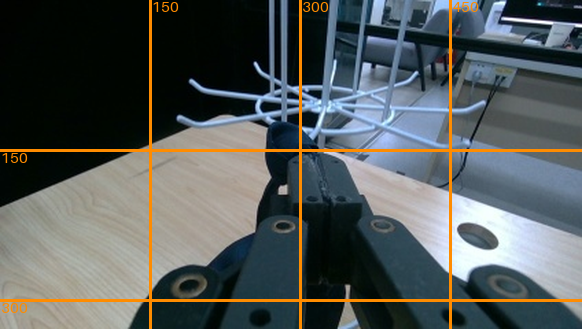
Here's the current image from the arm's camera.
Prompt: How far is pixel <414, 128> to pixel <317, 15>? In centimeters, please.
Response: 125

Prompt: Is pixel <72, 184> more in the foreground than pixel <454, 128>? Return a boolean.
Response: true

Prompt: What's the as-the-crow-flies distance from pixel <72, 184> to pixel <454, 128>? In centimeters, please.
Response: 145

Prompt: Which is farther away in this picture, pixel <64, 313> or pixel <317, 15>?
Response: pixel <317, 15>

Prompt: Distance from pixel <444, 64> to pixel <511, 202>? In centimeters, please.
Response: 255

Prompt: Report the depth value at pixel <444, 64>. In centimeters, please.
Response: 352

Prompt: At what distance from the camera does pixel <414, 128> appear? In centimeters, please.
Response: 217

